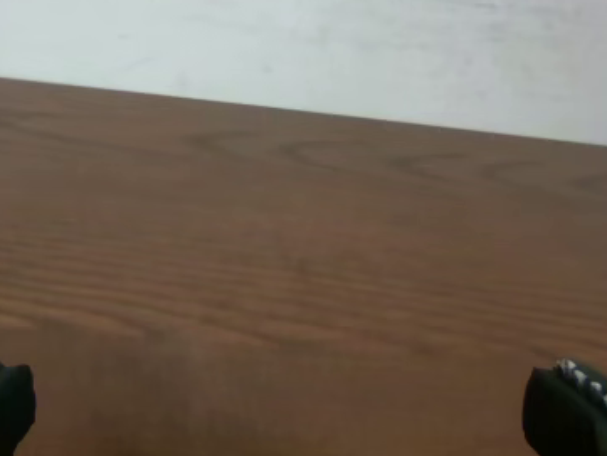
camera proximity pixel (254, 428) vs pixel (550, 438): pixel (550, 438)
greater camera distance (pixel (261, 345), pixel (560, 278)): pixel (560, 278)
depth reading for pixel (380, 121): 23.4 inches
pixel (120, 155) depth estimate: 18.0 inches
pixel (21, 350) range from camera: 11.2 inches
